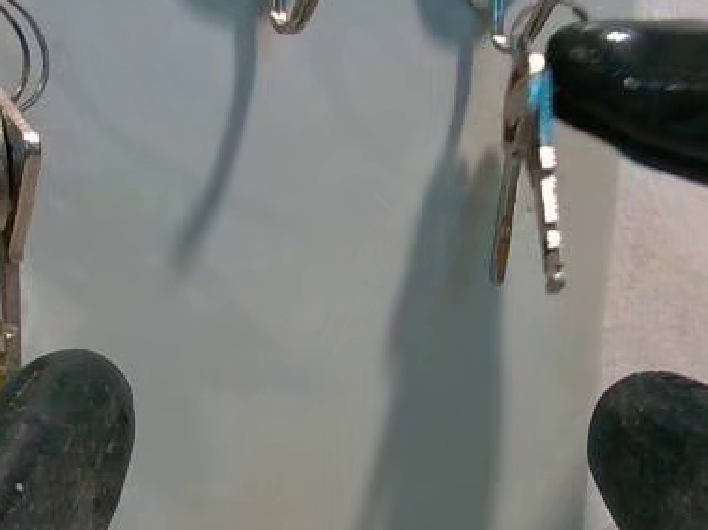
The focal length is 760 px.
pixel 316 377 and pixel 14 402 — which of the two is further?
pixel 316 377

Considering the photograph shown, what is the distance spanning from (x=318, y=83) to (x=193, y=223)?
44 millimetres

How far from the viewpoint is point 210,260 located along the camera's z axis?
16.8 centimetres

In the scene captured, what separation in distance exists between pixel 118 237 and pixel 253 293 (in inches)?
1.37

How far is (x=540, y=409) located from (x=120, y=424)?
0.581 feet

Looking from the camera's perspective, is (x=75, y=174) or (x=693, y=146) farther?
(x=693, y=146)

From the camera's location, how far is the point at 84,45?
0.147 metres

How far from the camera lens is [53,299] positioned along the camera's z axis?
14.9 cm

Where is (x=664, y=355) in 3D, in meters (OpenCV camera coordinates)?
(0.112, 0.033, 0.279)

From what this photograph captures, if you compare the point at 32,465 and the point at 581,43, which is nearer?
the point at 32,465

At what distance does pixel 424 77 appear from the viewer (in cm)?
19.5

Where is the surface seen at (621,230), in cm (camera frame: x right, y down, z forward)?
(8.6, -1.1, 25.2)

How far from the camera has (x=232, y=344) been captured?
0.175m

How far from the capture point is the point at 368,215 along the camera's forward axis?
0.192m

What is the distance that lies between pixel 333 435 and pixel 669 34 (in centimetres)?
12.3

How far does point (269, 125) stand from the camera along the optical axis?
173 mm

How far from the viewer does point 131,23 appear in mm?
152

